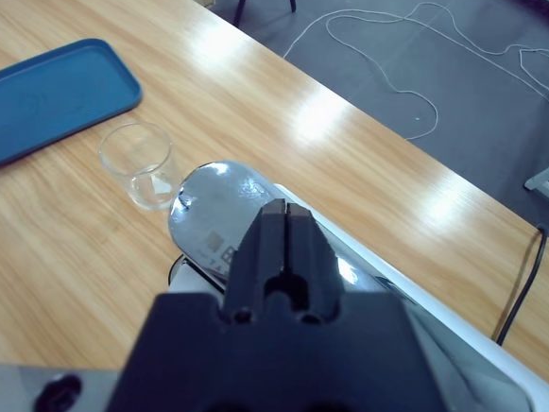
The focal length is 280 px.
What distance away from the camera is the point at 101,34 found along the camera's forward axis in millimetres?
495

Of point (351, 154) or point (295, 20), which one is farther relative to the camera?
point (295, 20)

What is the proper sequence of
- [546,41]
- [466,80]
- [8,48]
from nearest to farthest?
[8,48] → [466,80] → [546,41]

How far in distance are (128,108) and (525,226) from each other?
61.4 centimetres

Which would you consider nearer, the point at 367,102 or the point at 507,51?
the point at 367,102

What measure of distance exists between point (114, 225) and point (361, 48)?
1.856 m

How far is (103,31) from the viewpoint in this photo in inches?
19.62

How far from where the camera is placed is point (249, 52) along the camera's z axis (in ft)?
1.709

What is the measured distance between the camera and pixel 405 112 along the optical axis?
5.110ft

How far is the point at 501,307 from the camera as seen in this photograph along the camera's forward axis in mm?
350

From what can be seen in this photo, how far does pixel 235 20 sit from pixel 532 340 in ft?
6.047

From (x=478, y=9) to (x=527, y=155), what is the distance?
1.388 metres

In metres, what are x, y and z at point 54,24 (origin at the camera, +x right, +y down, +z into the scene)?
(-0.379, -0.313, 0.494)

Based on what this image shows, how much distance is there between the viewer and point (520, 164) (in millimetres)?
1484

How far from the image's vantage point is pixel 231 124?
1.443 feet

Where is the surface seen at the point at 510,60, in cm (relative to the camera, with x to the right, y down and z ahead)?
(160.2, -98.5, 192.0)

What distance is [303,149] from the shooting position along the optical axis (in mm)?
434
